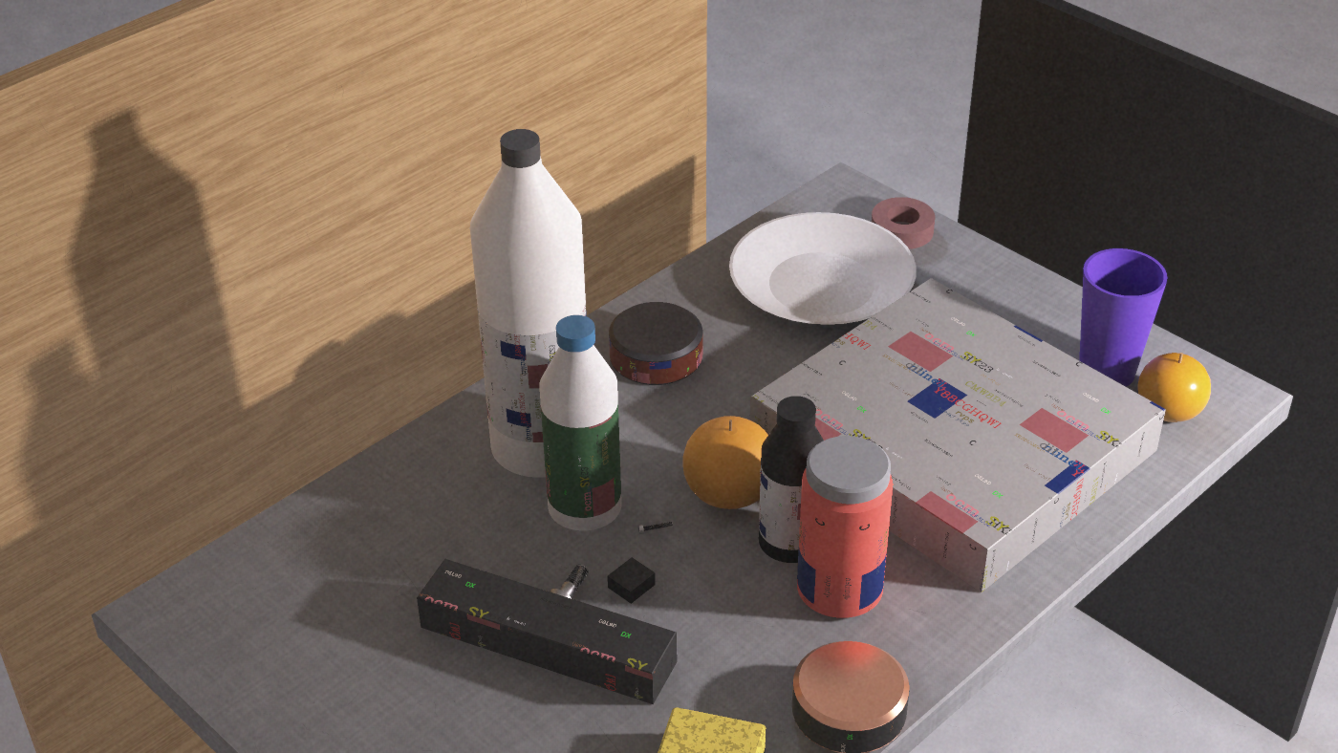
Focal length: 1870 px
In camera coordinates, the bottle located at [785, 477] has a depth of 1.45 meters.
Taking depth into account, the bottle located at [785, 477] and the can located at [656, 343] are 0.26 meters apart.
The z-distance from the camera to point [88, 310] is 1.60 meters.
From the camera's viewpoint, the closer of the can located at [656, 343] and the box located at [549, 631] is the box.
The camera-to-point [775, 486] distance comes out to 1.46 meters.
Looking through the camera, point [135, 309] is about 1.64 meters away.
